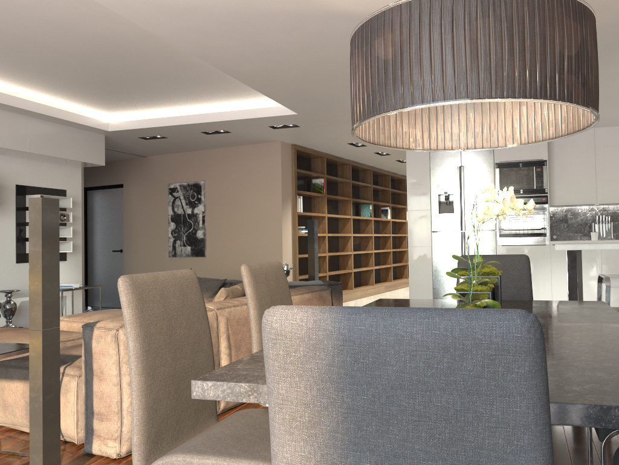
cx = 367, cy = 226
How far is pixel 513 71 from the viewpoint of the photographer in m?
1.39

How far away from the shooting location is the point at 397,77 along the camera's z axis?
1.49 m

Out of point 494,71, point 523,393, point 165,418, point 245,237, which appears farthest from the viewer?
point 245,237

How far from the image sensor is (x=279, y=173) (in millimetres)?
7596

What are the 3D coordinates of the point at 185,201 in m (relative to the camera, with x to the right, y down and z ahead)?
(-2.85, -0.39, 8.30)

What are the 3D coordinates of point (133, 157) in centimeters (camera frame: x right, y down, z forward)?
(-384, -115, 873)

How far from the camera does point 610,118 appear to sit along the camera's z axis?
6.58 metres

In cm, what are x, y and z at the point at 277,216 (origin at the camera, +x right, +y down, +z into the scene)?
(-130, -15, 760)

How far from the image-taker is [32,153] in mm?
5929

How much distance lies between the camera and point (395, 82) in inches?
58.8

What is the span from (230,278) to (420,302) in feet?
19.5

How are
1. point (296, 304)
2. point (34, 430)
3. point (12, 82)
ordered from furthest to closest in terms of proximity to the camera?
1. point (12, 82)
2. point (296, 304)
3. point (34, 430)

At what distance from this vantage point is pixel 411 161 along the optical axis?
24.6 ft

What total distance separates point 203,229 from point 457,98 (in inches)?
287

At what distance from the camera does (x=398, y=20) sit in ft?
4.89

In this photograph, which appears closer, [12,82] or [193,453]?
[193,453]

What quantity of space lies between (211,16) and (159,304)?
7.89ft

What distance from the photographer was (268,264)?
2394 mm

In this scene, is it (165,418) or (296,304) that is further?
(296,304)

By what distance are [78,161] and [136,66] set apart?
2.28 meters

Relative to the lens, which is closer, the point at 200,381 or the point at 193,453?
the point at 200,381

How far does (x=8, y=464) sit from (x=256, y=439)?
1.86 meters

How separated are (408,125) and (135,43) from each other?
11.5 feet
